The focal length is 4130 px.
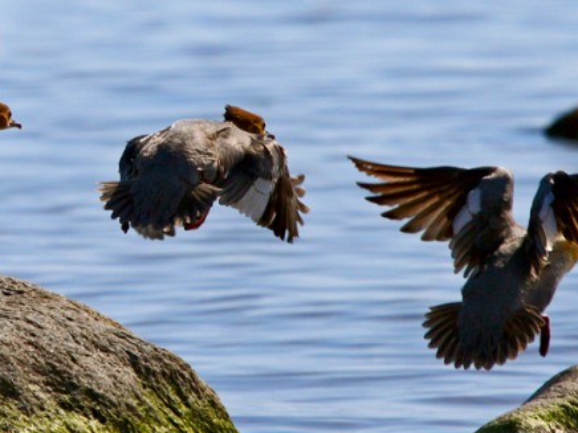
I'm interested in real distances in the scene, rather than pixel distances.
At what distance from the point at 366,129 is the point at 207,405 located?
18.4 meters

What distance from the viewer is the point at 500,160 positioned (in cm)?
3128

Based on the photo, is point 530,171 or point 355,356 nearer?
point 355,356

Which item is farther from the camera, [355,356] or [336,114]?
[336,114]

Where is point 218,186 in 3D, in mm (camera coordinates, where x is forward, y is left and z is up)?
(15311, 263, 113)

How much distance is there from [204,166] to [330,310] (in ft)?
26.9

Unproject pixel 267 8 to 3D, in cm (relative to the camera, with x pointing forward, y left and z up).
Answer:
(4527, 24, 228)

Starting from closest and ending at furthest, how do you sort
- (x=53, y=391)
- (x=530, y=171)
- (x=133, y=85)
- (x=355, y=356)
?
(x=53, y=391) < (x=355, y=356) < (x=530, y=171) < (x=133, y=85)

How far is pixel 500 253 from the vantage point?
15.3 m

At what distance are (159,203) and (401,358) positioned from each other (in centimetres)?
671

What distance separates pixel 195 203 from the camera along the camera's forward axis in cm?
1487

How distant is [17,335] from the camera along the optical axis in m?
13.9

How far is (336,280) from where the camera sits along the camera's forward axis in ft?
81.1

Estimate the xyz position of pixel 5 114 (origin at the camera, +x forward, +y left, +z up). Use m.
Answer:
(17.32, 1.19, 0.43)

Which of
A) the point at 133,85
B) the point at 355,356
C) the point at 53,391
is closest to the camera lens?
the point at 53,391

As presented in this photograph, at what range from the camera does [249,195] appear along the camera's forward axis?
51.6ft

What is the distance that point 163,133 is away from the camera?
1533 centimetres

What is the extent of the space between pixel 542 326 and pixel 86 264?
34.4 feet

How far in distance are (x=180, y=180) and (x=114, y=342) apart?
0.83 m

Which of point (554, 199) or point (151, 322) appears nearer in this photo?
point (554, 199)

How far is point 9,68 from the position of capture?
3880 centimetres

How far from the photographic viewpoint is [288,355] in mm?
21396

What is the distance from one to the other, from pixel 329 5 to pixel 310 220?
58.9ft
